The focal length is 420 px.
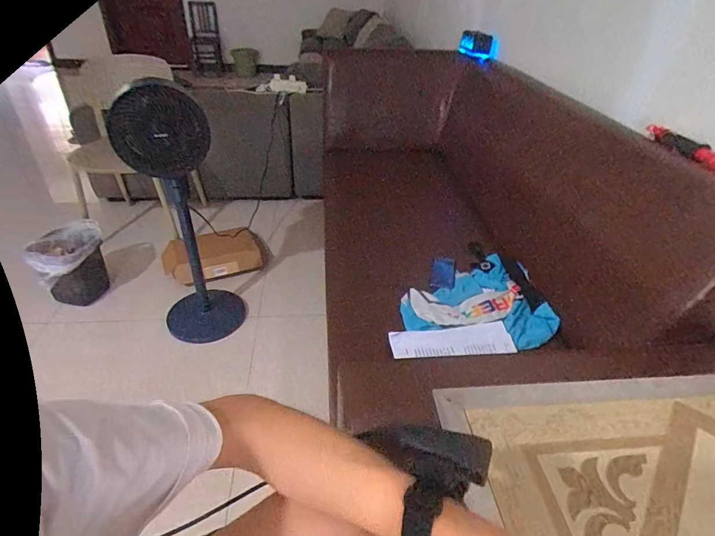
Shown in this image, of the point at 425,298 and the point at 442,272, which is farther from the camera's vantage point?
the point at 442,272

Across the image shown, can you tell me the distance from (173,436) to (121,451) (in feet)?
0.128

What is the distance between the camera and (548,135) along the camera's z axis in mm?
1067

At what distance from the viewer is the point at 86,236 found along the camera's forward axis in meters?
1.604

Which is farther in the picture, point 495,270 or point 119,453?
point 495,270

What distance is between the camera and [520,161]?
1138 mm

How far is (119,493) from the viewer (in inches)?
11.04

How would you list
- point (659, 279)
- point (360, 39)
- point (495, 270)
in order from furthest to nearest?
point (360, 39) → point (495, 270) → point (659, 279)

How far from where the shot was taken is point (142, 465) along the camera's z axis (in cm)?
29.4

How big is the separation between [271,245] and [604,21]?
1585 millimetres

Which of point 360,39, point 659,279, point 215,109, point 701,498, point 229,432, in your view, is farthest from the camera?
point 215,109

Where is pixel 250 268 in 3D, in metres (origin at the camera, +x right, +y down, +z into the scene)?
(-0.447, 0.001, 1.737)

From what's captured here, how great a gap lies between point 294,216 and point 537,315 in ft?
4.529

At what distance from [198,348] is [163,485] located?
123.3 centimetres

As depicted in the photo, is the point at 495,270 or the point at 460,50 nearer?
the point at 495,270

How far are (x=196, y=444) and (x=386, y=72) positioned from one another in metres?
1.462

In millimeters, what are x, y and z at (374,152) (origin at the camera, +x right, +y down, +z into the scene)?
(76, -532, 1911)

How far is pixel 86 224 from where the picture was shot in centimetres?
159.8

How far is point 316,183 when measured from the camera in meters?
2.139

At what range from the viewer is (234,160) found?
203.9cm

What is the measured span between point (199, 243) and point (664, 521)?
5.970ft

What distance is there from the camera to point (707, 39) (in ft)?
3.028

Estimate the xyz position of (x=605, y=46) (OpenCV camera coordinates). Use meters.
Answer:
(0.797, -0.711, 1.333)
